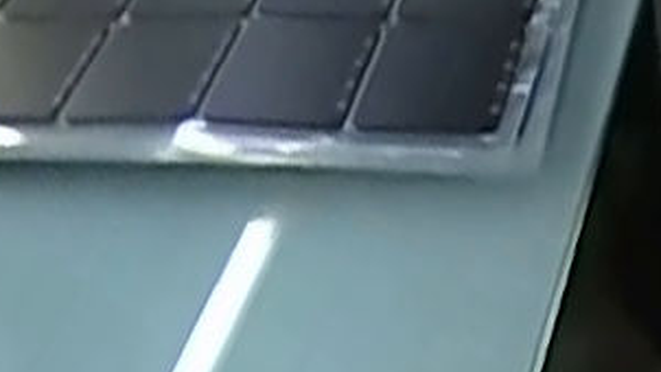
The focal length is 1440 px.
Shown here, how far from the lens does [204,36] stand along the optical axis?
0.541m

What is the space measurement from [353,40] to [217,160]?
7.2 cm

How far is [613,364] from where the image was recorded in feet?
3.237

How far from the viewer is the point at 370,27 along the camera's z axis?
1.711 ft

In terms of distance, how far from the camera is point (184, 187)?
19.92 inches

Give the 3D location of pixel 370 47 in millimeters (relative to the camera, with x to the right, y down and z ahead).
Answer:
(14, -49, 504)

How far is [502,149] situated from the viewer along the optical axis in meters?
0.449

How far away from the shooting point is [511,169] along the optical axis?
448 mm

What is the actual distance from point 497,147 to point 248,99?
0.119 metres

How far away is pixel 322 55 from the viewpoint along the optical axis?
52.4 cm

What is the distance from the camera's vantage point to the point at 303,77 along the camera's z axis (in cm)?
52.8

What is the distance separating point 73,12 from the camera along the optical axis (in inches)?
22.06

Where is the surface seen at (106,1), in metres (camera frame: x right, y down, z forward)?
(-0.084, -0.070, 0.559)

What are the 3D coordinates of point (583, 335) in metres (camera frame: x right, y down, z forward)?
(0.175, 0.104, 0.985)
